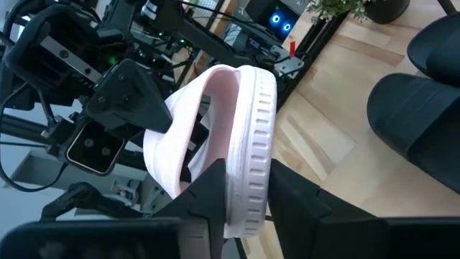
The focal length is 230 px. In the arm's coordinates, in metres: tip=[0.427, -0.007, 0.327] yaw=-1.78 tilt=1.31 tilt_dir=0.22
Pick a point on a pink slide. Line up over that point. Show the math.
Pink slide: pixel (238, 119)
Where the gripper would land: right of the image
Offset right in the image ≈ 0.017 m (as if seen from straight overhead; perspective puts the point's pixel left of the landing spot)
Offset up in the image ≈ 0.008 m
Image right, in the arm's axes = (cos(yaw), sin(yaw)) = (cos(-1.78), sin(-1.78)) = (-0.208, -0.978)
Image up, in the arm's axes = (-sin(yaw), cos(yaw)) = (0.978, -0.208)
Move = offset right × image right + offset up × image up = 0.017 × (-0.208, -0.978) + 0.008 × (0.978, -0.208) = (0.004, -0.018) m
New position = tip + move = (0.427, -0.007) + (0.004, -0.018) = (0.431, -0.025) m
Length of the move = √(0.004² + (-0.018)²) = 0.018 m
Lined up already (within 0.02 m)? 0.018 < 0.02, so yes
